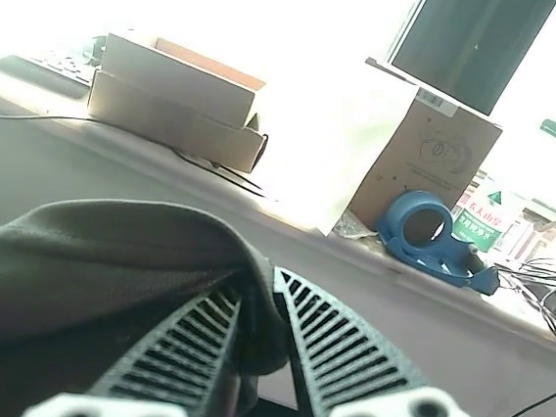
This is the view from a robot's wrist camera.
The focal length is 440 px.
Which one is more distant from the lens: pixel (x=464, y=229) or pixel (x=316, y=385)?
=> Pixel (x=464, y=229)
Can you measure pixel (x=495, y=145) to the pale ledge at (x=390, y=270)? Use mm.
=> 257 mm
Estimate how far from the lens the pale ledge at (x=390, y=270) is. Use mm.
=> 565 mm
What distance separates pixel (x=416, y=351) from the camera? Use mm.
=> 604 mm
